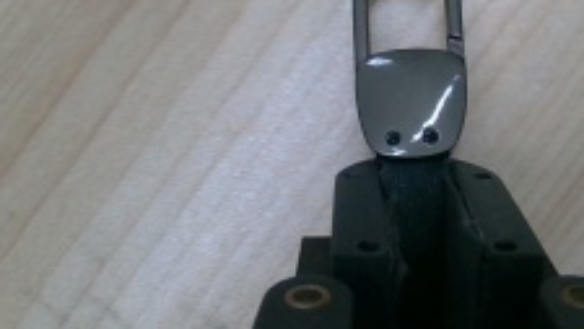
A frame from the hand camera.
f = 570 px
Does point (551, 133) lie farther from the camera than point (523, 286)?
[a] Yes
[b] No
[a]
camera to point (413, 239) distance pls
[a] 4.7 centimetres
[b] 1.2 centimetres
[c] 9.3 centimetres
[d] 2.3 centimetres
[c]
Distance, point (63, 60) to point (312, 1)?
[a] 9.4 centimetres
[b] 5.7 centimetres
[b]
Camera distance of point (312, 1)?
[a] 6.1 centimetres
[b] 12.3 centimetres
[b]
